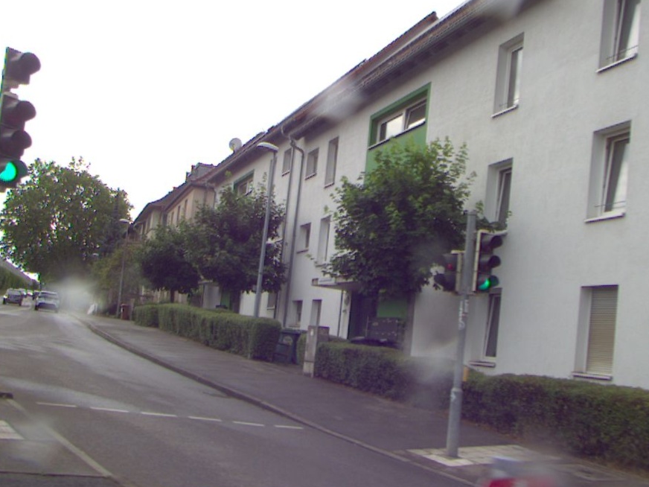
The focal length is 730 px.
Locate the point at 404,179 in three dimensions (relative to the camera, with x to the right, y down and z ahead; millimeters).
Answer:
(1621, -1236, 15160)

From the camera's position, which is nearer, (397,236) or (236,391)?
(236,391)

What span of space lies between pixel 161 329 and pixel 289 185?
862 cm

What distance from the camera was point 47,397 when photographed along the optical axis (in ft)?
31.6

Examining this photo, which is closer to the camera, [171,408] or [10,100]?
[10,100]

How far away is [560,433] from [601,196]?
4.56m

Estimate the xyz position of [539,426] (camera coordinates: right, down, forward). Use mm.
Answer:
(3417, 2803, 11614)

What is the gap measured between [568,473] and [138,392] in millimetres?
6797

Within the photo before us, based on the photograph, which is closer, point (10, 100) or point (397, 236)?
point (10, 100)

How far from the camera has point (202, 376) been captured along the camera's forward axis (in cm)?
1557

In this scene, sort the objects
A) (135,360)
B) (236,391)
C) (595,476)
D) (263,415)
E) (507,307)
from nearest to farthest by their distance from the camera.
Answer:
(595,476) → (263,415) → (236,391) → (507,307) → (135,360)

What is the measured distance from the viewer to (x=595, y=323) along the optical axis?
525 inches

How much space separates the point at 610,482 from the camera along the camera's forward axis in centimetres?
972

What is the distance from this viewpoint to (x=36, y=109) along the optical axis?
22.4 feet

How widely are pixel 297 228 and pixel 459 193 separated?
39.5 feet

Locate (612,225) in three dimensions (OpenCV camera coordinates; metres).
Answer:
(5.02, -0.29, 13.02)

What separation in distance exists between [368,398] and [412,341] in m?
2.01

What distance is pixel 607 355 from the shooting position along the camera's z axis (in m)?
12.9

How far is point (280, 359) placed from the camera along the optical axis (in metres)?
22.4

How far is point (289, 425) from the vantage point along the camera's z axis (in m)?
11.3

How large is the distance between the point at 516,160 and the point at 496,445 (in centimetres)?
668

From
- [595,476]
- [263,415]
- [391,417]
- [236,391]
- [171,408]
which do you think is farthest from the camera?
[236,391]

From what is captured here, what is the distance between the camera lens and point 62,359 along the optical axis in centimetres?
1521
